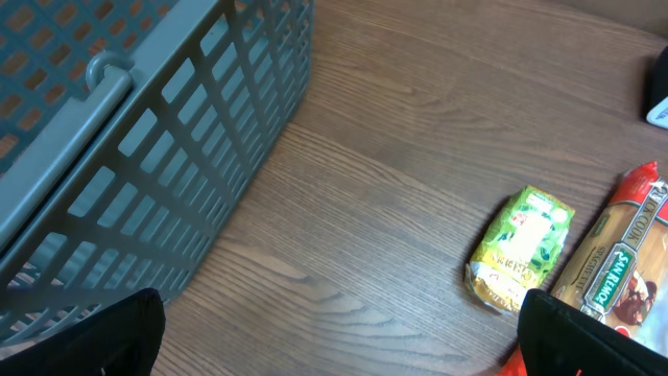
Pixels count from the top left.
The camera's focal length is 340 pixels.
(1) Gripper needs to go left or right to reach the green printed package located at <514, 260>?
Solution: right
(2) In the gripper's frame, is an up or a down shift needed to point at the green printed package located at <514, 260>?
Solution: down
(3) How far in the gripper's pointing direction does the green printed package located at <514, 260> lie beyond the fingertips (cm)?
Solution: 20.9
